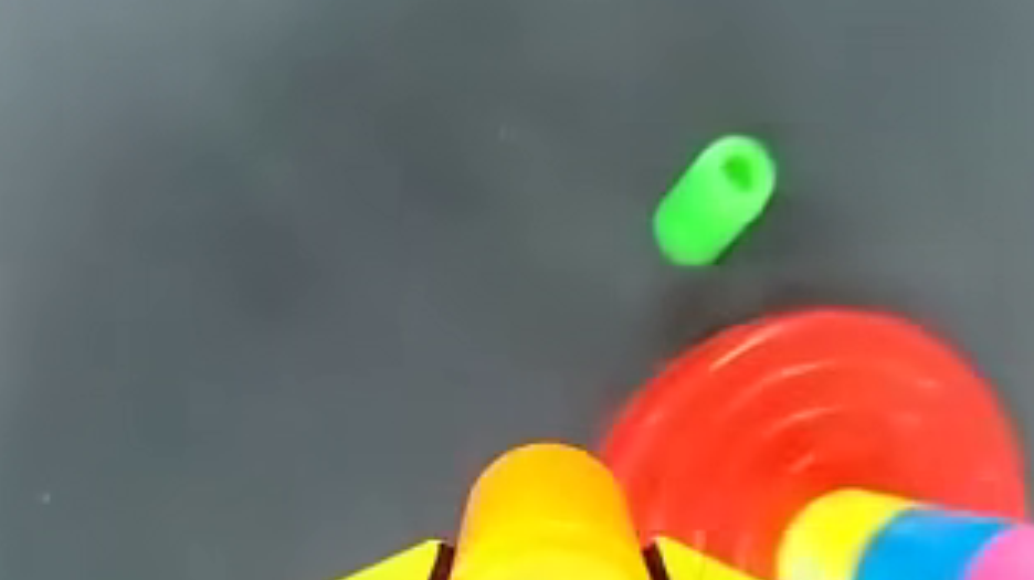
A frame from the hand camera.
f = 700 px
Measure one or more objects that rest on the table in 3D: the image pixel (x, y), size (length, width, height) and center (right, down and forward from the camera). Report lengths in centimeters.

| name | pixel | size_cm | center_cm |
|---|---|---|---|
| green plastic cylinder | [734, 180] | [3.0, 2.5, 5.2] | [6.2, -2.6, 21.8] |

